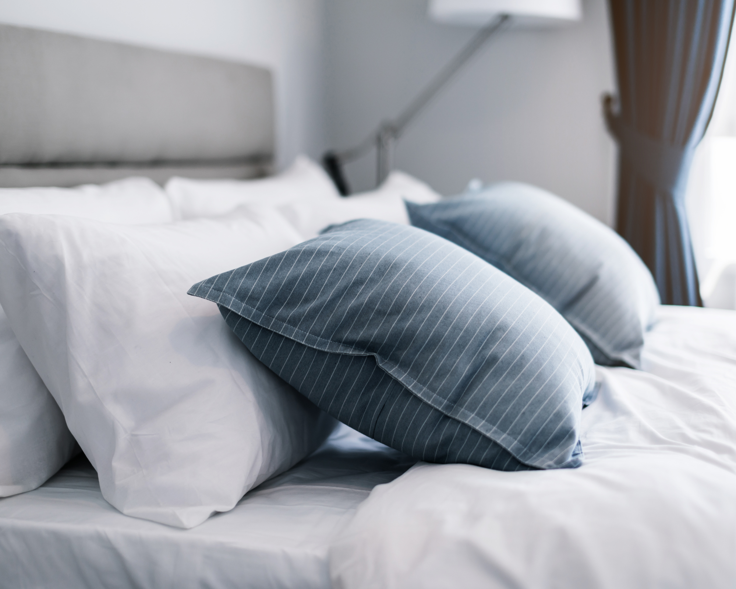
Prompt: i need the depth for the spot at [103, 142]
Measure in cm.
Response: 150.1 centimetres

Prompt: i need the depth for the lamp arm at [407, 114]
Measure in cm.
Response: 220.0 centimetres

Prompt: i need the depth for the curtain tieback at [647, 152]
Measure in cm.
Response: 213.6 centimetres

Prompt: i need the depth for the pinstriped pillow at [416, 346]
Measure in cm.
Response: 113.1 centimetres

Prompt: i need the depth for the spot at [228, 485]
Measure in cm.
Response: 113.2 centimetres

